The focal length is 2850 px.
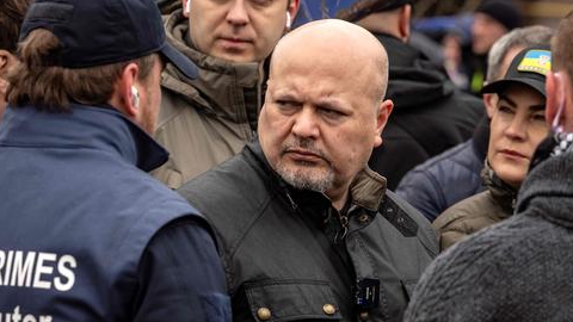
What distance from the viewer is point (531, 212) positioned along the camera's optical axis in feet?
18.7

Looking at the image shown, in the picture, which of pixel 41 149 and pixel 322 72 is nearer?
pixel 41 149

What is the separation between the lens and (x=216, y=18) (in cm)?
982

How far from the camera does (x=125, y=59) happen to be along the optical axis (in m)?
6.63

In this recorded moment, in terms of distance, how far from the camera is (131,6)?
6.70m

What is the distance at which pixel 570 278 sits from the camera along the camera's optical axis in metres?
5.51

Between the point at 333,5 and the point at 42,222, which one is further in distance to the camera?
the point at 333,5

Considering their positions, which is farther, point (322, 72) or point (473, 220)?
point (473, 220)

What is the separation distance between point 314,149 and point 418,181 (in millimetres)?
3554

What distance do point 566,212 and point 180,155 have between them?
3869mm

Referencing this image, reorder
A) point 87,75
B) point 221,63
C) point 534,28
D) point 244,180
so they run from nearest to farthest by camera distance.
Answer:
point 87,75 < point 244,180 < point 221,63 < point 534,28

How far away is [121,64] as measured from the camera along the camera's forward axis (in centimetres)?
663

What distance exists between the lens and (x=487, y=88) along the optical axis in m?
10.3

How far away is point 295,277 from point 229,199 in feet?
1.11

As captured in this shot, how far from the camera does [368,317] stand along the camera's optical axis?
7.72 m

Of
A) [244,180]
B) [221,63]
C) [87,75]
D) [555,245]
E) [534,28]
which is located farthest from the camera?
[534,28]

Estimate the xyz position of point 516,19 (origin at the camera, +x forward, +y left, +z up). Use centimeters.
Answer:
(2357, -190, 117)

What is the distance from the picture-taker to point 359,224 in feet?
26.8

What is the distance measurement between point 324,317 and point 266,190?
0.58 meters

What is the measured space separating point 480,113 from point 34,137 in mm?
7541

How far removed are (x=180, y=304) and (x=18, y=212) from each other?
0.46 meters

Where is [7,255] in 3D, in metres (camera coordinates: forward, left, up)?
(6.21, 0.61, -0.21)

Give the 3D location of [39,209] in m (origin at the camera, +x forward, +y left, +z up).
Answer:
(6.29, 0.54, -0.11)
